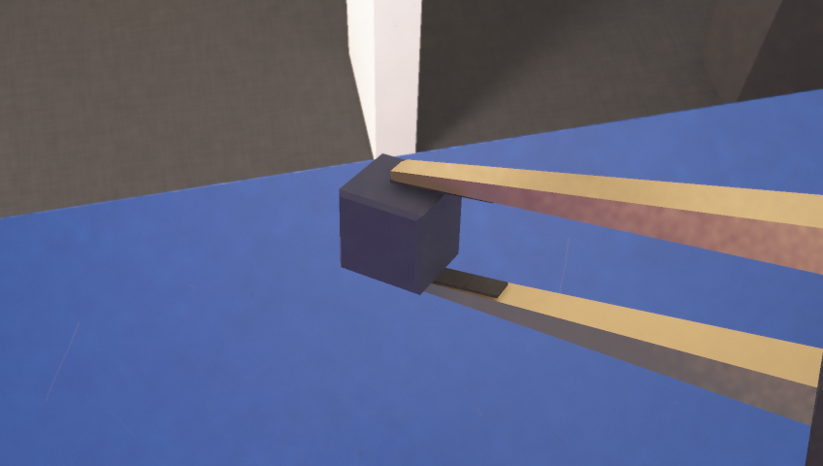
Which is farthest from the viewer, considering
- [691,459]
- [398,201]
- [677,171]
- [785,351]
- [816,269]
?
[677,171]

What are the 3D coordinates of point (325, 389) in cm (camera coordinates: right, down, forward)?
(-3.1, 5.7, 37.8)

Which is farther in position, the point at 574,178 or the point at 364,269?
the point at 364,269

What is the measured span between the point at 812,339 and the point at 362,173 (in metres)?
0.208

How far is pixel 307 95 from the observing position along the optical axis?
5.246 ft

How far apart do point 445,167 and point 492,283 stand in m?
0.035

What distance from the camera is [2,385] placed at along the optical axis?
376 millimetres

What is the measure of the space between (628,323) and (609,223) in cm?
3.2

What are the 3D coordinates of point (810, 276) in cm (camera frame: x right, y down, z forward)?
(15.7, 1.7, 40.7)

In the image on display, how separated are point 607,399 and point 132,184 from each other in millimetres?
1231

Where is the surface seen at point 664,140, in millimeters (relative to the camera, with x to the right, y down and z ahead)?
(108, -40, 441)

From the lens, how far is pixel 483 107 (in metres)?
1.594

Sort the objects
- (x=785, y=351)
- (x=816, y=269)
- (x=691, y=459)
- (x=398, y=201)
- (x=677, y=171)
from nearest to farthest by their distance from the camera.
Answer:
(x=816, y=269) < (x=785, y=351) < (x=398, y=201) < (x=691, y=459) < (x=677, y=171)

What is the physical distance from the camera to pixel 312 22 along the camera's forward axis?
167.9cm

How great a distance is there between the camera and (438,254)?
28.1 centimetres

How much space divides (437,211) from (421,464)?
0.127m

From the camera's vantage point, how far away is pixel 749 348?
9.81 inches

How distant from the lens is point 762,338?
25.2cm

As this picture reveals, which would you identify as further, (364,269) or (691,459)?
(691,459)

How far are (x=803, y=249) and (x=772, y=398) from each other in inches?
1.65

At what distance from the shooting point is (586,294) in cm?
40.1

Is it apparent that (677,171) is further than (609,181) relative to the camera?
Yes

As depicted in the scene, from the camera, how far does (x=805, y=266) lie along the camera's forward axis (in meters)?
0.222
